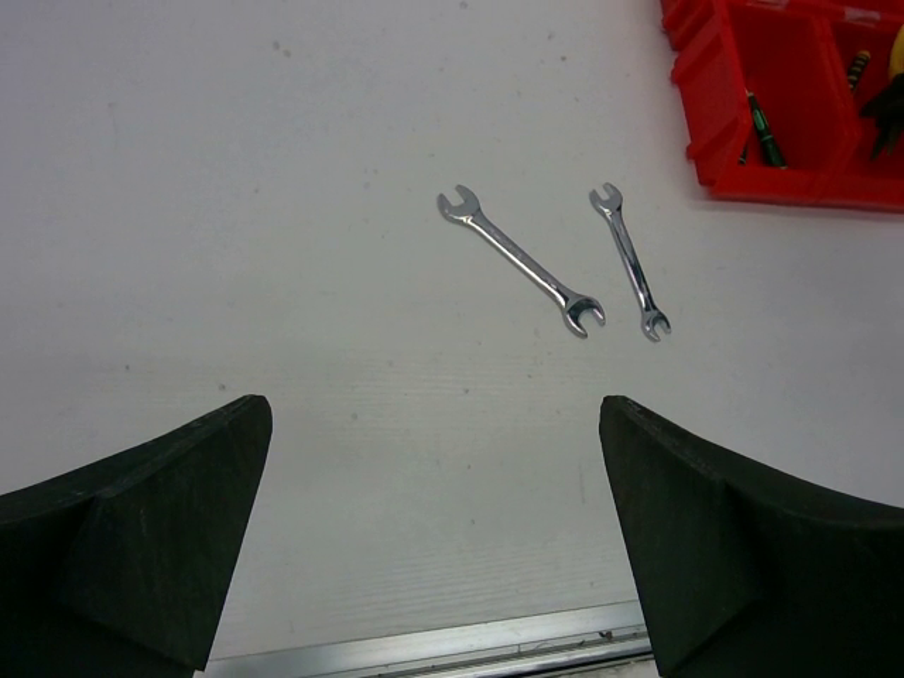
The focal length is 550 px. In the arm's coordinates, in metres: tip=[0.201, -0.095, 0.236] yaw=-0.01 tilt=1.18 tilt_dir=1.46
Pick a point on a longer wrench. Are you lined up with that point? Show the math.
Longer wrench: at (520, 263)
Where the gripper would land, going straight down: (367, 468)
Gap right in the picture ~ 0.118 m
Gap up in the picture ~ 0.168 m
Picture right, in the arm's axes = (cos(yaw), sin(yaw)) = (cos(-0.01), sin(-0.01)) = (1.000, -0.010)
Picture up, in the arm's axes = (-sin(yaw), cos(yaw)) = (0.010, 1.000)
Move = gap right * picture right + gap up * picture up = 0.118 * (1.000, -0.010) + 0.168 * (0.010, 1.000) = (0.120, 0.167) m
Target = tip + move = (0.201, -0.095) + (0.120, 0.167) = (0.321, 0.072) m
Length of the move = sqrt(0.120**2 + 0.167**2) = 0.206 m
Lined up (within 0.02 m)? 0.206 >= 0.02, so no
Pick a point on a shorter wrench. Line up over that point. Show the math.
Shorter wrench: at (629, 263)
Where the gripper would land, going straight down: (367, 468)
Gap right in the picture ~ 0.221 m
Gap up in the picture ~ 0.180 m
Picture right, in the arm's axes = (cos(yaw), sin(yaw)) = (cos(-0.01), sin(-0.01)) = (1.000, -0.010)
Picture up, in the arm's axes = (-sin(yaw), cos(yaw)) = (0.010, 1.000)
Move = gap right * picture right + gap up * picture up = 0.221 * (1.000, -0.010) + 0.180 * (0.010, 1.000) = (0.223, 0.178) m
Target = tip + move = (0.201, -0.095) + (0.223, 0.178) = (0.424, 0.083) m
Length of the move = sqrt(0.223**2 + 0.178**2) = 0.285 m
Lined up before the move (within 0.02 m)? 0.285 >= 0.02, so no
